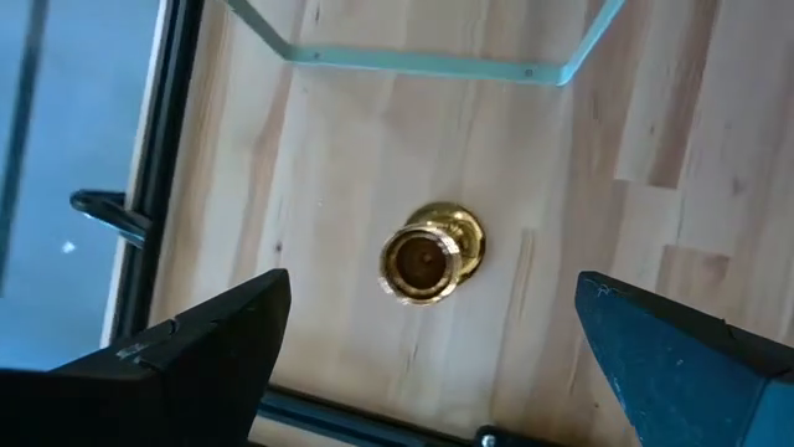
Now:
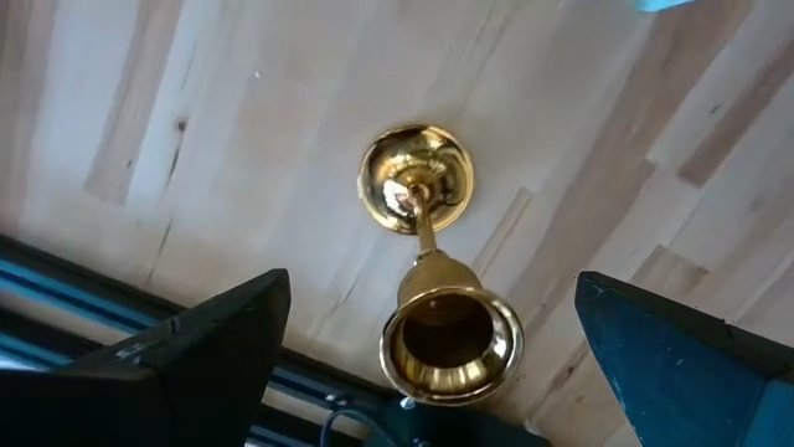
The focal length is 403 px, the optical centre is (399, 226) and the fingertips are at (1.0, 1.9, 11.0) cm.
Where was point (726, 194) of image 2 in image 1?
[704, 187]
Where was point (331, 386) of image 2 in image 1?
[414, 437]
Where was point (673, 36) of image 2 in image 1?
[591, 95]
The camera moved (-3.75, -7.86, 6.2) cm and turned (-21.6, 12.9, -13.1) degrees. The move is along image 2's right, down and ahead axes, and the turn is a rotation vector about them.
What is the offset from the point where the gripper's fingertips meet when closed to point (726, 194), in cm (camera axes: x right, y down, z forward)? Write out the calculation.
Match in image 1: (704, 187)
Lens distortion: small
Without the rotation = (704, 187) rotated by (21.6, -12.9, 13.1) degrees = (614, 98)
Parallax in x = 614 − 726 = -112 px
Pixels from centre = 614 − 399 = 215 px
Depth = (focal length × move right − pixels from centre × move ahead) / parallax = (403 × (-3.75) − 215 × 6.2) / (-112) = (-1511.25 − 1333) / (-112) = -2844.25 / (-112) = 25.4 cm
Right of the camera ≈ 20.9 cm
Down from the camera ≈ -2.1 cm
From the fingertips = (right, down, depth) − fingertips = (20.9, -2.1, 25.4) − (1.0, 1.9, 11.0) = (19.9, -4.0, 14.4) cm
Between the fingers? no
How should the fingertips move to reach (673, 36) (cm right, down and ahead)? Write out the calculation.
Match in image 1: (591, 95)
Lens distortion: small
Without the rotation = (591, 95) rotated by (21.6, -12.9, 13.1) degrees = (558, -35)
Parallax in x = 558 − 673 = -115 px
Pixels from centre = 558 − 399 = 159 px
Depth = (focal length × move right − pixels from centre × move ahead) / parallax = (403 × (-3.75) − 159 × 6.2) / (-115) = (-1511.25 − 985.8) / (-115) = -2497.05 / (-115) = 21.7 cm
Right of the camera ≈ 14.9 cm
Down from the camera ≈ -10.4 cm
From the fingertips = (right, down, depth) − fingertips = (14.9, -10.4, 21.7) − (1.0, 1.9, 11.0) = (13.9, -12.3, 10.7) cm
Between the fingers? no
